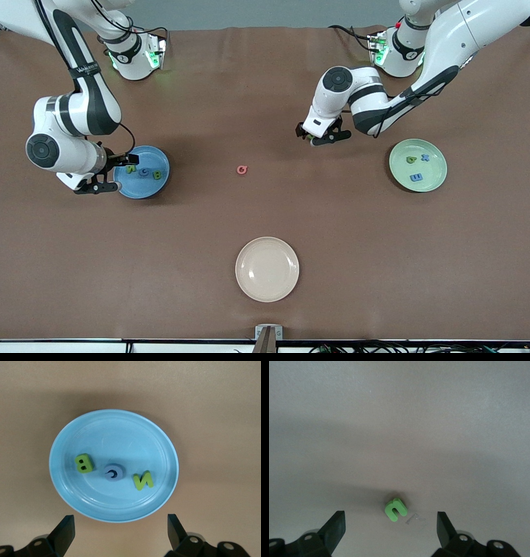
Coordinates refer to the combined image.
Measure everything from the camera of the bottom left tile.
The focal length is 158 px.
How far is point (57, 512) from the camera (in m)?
0.312
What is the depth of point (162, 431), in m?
0.211
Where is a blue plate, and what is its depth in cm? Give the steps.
Location: (114, 434)
Edges: (49, 465), (178, 465)
Size in pixels = 178 - 49 = 129 px
Actual size ≈ 19.3 cm
Distance from the camera = focal length * actual size / size in pixels = 158 * 19.3 / 129 = 23.6 cm
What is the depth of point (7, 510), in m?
0.312
